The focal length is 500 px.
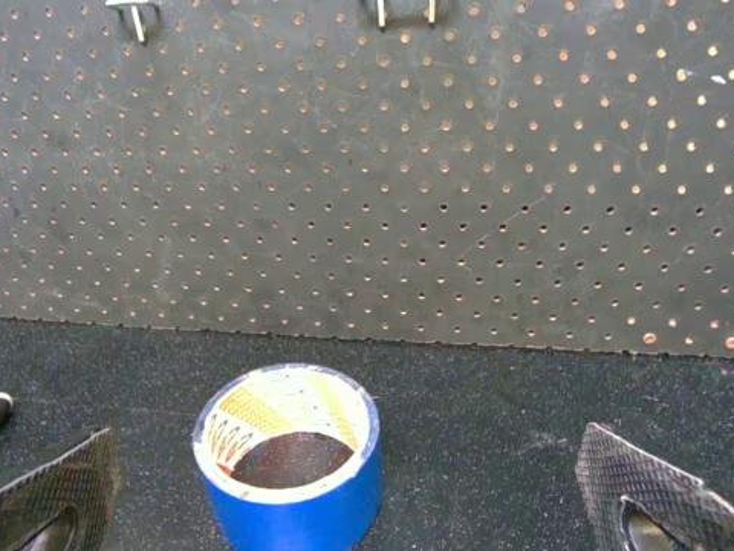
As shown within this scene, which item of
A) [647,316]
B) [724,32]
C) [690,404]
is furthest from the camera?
[647,316]

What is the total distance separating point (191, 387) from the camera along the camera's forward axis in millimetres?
340

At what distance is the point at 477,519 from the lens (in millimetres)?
250

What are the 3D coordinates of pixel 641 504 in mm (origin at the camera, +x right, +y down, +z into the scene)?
(43, 36, 80)

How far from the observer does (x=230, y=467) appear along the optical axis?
0.893 ft

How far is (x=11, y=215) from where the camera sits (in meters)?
0.381

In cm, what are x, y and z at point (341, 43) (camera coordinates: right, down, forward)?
(-1.5, -13.9, 30.0)

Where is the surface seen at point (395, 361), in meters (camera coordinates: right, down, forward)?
(0.020, 0.062, 0.357)

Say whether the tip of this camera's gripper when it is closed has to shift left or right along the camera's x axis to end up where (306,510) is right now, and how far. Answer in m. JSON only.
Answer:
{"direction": "left", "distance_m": 0.022}

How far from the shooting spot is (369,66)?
0.302 meters

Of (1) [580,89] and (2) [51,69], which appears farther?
(2) [51,69]

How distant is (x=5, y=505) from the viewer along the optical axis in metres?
0.066

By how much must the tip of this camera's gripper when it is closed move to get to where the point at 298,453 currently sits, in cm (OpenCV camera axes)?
(-3.6, 7.2, 19.0)

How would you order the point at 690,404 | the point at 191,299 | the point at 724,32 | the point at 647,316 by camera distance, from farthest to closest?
the point at 191,299 → the point at 647,316 → the point at 690,404 → the point at 724,32

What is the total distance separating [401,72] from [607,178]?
0.460ft

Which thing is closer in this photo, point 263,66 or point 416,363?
point 263,66

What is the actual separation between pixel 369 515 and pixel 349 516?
0.062 ft

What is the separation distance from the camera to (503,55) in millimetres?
290

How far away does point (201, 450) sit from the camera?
0.227 meters

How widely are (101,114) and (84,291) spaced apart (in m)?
0.147

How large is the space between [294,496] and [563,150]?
245 millimetres

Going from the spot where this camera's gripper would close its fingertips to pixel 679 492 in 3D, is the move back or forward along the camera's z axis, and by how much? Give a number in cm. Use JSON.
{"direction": "back", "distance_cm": 2.6}

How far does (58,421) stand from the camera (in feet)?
1.036

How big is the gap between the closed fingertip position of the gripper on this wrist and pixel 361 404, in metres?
0.155

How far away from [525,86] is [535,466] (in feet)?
0.707

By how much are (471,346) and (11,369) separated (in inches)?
13.55

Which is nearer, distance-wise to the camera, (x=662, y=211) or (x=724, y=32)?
(x=724, y=32)
